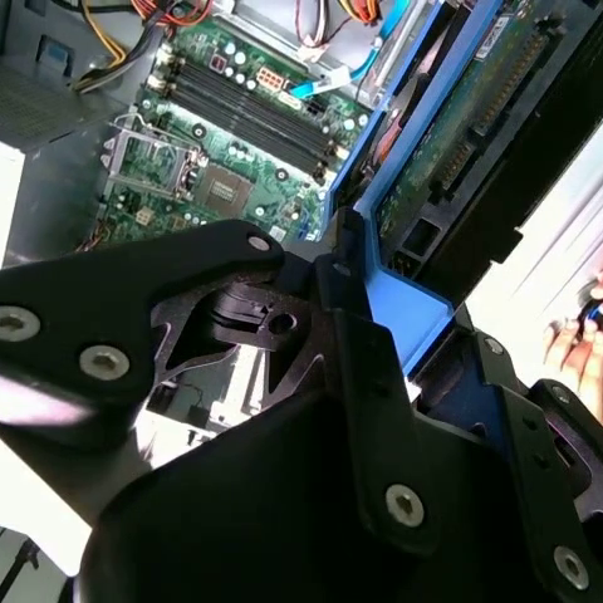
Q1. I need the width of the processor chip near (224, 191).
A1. 4.1 centimetres

